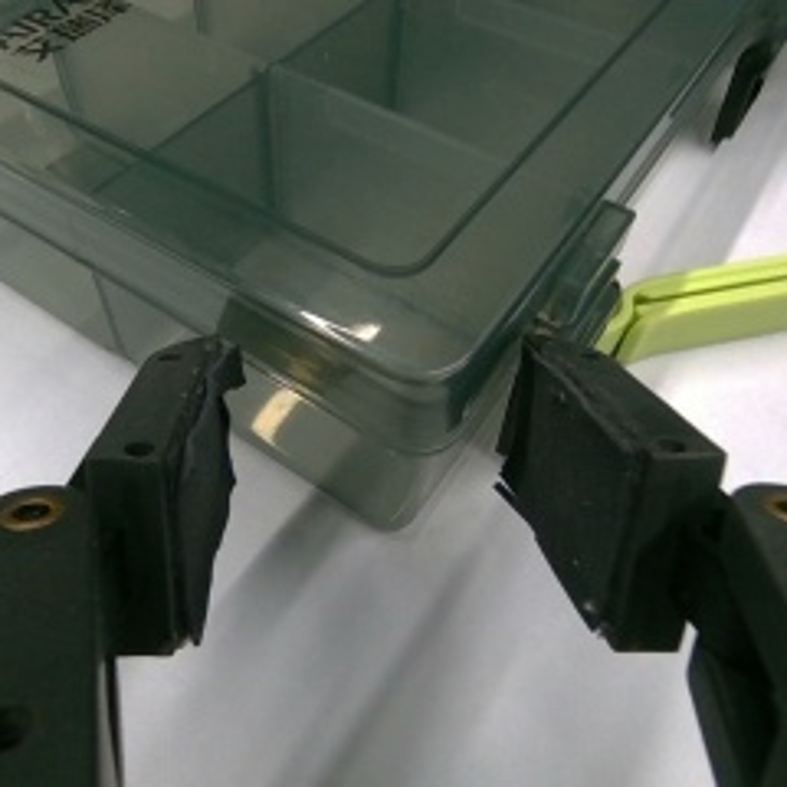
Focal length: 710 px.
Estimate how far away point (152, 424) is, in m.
0.075
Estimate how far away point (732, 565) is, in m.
0.064
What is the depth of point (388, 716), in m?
0.107
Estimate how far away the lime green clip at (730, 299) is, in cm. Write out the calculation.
Actual size ≈ 1.4 cm
Opposite edges: (724, 267), (738, 334)
Apparent size = √((738 - 724)² + (334 - 267)²) = 68 px
Distance from the camera = focal length × actual size / apparent size = 710 × 1.4 / 68 = 14.6 cm
